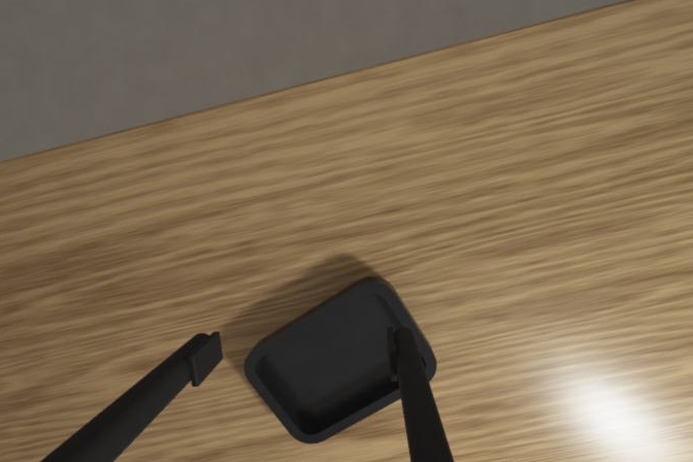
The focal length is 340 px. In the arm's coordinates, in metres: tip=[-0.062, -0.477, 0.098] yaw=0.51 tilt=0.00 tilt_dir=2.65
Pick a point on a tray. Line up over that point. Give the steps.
Tray: at (334, 361)
Spot straight below the gripper: (329, 286)
Offset right in the image ≈ 0.001 m
Offset up in the image ≈ -0.054 m
Image right, in the arm's axes = (cos(yaw), sin(yaw)) = (cos(0.51), sin(0.51)) = (0.873, 0.488)
Image up, in the arm's axes = (-sin(yaw), cos(yaw)) = (-0.488, 0.873)
Move = offset right · image right + offset up · image up = 0.001 · (0.873, 0.488) + (-0.054) · (-0.488, 0.873) = (0.027, -0.047) m
New position = tip + move = (-0.062, -0.477) + (0.027, -0.047) = (-0.035, -0.524) m
Distance to move = √(0.027² + (-0.047)²) = 0.054 m
Lined up to begin with (within 0.02 m)? 0.054 ≥ 0.02, so no
